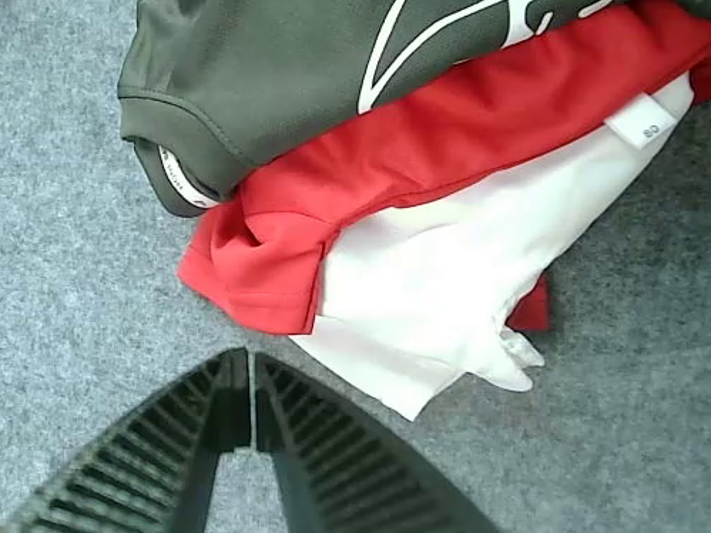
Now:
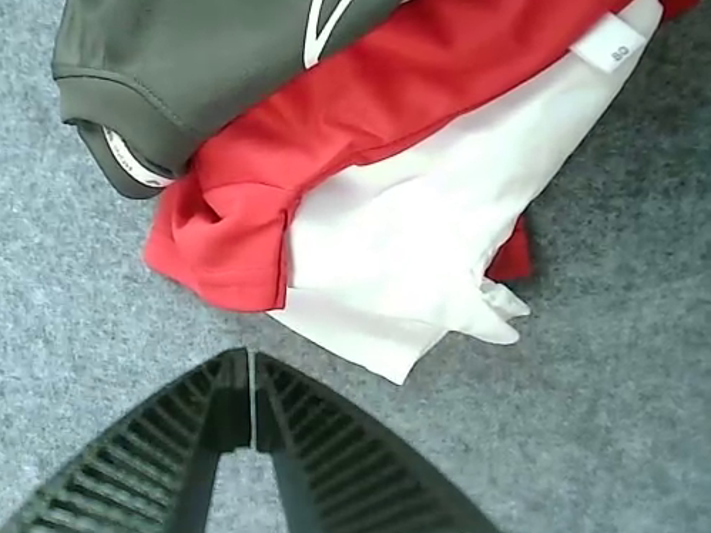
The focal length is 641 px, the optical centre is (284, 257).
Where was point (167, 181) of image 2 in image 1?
[213, 203]
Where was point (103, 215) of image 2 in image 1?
[143, 229]
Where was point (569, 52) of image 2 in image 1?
[603, 124]
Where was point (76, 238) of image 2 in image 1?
[114, 248]
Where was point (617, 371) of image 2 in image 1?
[623, 430]
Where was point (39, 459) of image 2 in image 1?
[50, 457]
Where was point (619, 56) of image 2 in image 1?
[649, 133]
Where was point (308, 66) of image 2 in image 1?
[361, 112]
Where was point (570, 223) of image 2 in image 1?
[589, 283]
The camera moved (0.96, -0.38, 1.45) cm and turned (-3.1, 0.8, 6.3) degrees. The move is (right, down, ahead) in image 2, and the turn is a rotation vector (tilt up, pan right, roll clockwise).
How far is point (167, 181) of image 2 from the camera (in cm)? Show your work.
In image 1: (213, 203)
Lens distortion: small
Without the rotation = (213, 203) rotated by (3.1, -0.8, -6.3) degrees = (196, 177)
Shift in x = 196 - 167 = 29 px
Pixels from centre = 196 - 284 = -88 px
Depth = (focal length * move right - pixels from centre * move ahead) / shift = (641 * 0.96 - (-88) * 1.45) / 29 = (615.36 - (-127.6)) / 29 = 742.96 / 29 = 25.6 cm
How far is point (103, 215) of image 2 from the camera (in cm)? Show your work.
In image 1: (143, 229)
Lens distortion: small
Without the rotation = (143, 229) rotated by (3.1, -0.8, -6.3) degrees = (129, 210)
Shift in x = 129 - 103 = 26 px
Pixels from centre = 129 - 284 = -155 px
Depth = (focal length * move right - pixels from centre * move ahead) / shift = (641 * 0.96 - (-155) * 1.45) / 26 = (615.36 - (-224.75)) / 26 = 840.11 / 26 = 32.3 cm
